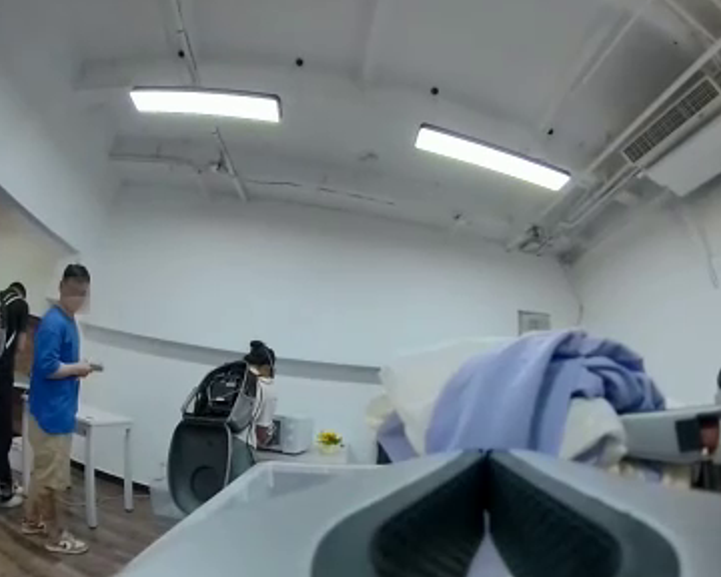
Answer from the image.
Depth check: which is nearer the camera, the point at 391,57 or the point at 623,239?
the point at 391,57
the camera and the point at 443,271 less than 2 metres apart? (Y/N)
N
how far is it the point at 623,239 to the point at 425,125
2.39 metres
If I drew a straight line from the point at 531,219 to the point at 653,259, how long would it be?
1.28 metres
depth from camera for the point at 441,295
2.99 metres
